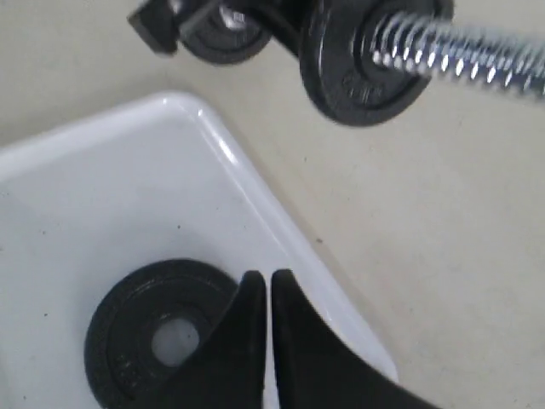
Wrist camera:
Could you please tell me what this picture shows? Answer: A round black disc with a hole in its middle lies in a white tray on a pale surface, with a dumbbell-like object with black discs and a threaded metal bar nearby, and dark gripper fingers at the bottom edge.
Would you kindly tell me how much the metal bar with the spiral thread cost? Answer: I'm sorry, but its price can't be told from the photo.
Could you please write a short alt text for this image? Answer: Dark gripper fingers over a white tray holding a round black disc, beside a threaded metal bar with black discs.
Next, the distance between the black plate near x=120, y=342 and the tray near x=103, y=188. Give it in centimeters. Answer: around 10 centimeters
